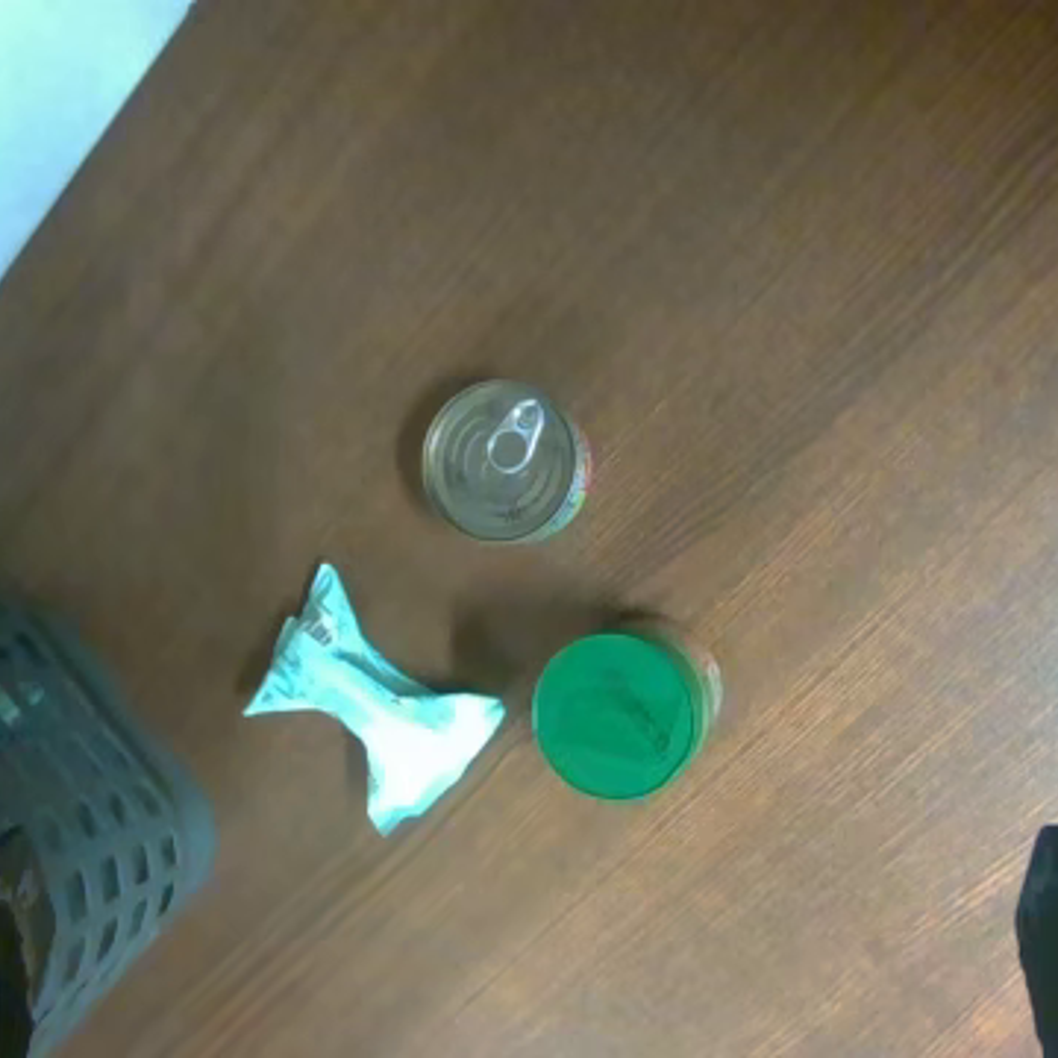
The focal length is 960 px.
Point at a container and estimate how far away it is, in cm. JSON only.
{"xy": [506, 451], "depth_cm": 44.2}
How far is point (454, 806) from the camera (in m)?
0.482
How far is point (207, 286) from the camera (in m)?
0.530
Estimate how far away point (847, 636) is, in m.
0.427
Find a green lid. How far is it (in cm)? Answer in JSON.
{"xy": [618, 689], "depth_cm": 37.2}
